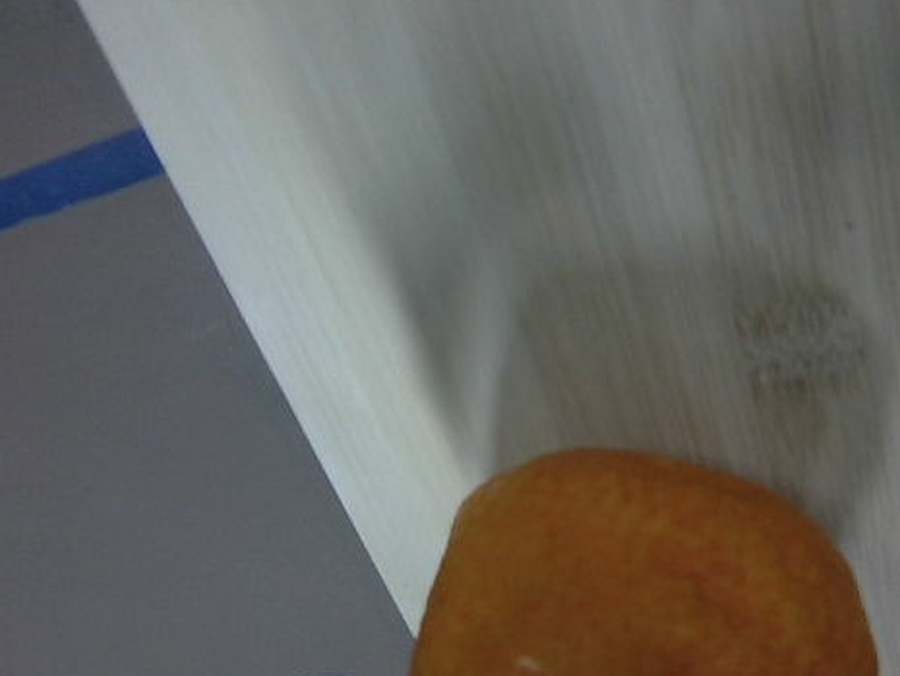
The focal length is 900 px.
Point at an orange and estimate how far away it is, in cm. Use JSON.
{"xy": [637, 673], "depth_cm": 11.5}
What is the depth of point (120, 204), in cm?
18.0
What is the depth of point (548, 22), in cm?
13.2
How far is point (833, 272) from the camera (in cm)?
14.2
